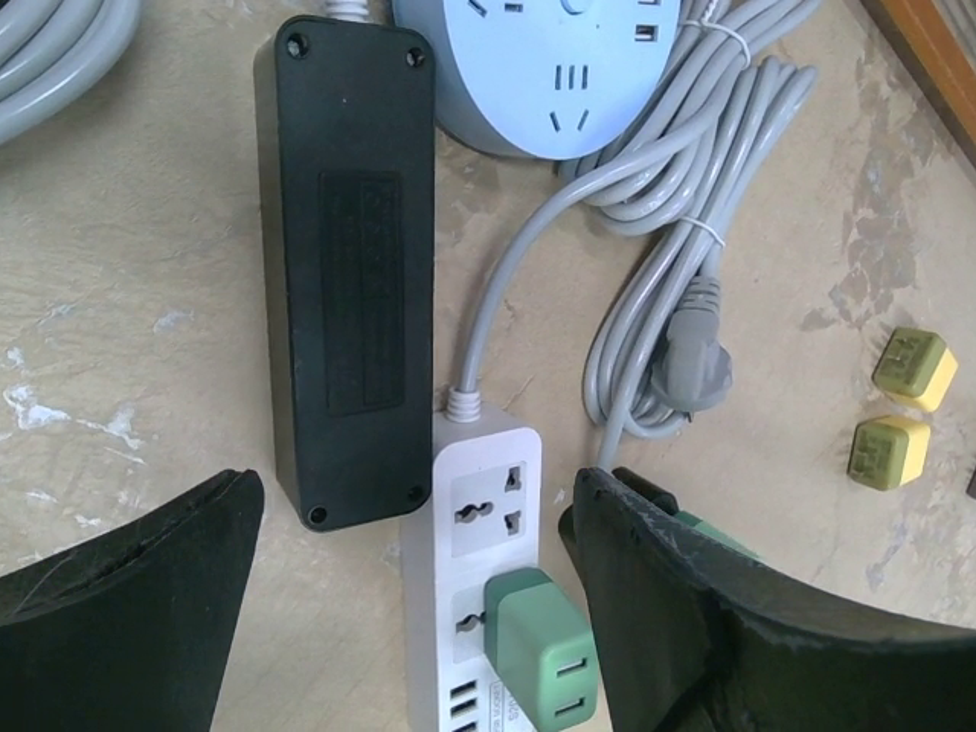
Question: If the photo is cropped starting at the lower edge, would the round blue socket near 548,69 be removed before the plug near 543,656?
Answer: no

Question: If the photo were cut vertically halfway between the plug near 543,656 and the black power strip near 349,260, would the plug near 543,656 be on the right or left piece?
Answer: right

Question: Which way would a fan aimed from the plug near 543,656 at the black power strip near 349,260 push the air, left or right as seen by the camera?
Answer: left

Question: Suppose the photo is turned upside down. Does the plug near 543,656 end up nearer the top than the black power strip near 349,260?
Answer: yes

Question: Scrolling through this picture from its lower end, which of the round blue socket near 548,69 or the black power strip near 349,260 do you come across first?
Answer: the black power strip

